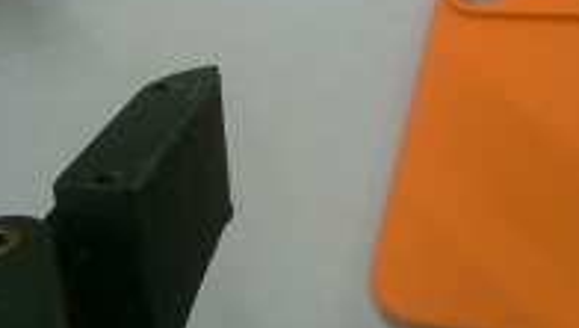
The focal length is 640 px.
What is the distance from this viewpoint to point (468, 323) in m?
0.17

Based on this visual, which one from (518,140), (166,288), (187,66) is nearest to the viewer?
(166,288)

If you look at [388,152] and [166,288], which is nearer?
[166,288]

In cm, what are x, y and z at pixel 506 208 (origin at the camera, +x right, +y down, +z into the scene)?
(6.3, 1.3, 18.1)

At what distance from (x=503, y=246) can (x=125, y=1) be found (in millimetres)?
207

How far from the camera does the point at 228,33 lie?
268mm

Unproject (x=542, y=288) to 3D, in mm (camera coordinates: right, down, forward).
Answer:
(68, 34, 168)

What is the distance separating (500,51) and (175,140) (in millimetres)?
149

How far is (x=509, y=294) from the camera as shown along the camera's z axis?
0.559 ft

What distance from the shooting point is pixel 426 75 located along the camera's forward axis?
0.21 metres

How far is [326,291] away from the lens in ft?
0.66

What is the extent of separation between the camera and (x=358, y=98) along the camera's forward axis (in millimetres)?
229

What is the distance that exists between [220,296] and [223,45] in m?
0.10

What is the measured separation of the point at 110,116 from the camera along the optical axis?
270mm

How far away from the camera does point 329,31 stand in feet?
0.82

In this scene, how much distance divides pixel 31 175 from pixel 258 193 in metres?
0.10

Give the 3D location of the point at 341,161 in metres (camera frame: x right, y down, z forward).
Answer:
(0.018, -0.001, 0.221)

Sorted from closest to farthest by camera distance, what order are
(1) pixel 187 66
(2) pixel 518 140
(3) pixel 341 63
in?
(2) pixel 518 140 < (3) pixel 341 63 < (1) pixel 187 66

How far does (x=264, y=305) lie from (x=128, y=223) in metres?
0.14

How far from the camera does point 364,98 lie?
0.750 ft

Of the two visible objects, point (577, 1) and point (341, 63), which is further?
point (341, 63)

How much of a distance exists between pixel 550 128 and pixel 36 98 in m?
0.21

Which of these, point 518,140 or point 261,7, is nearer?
point 518,140
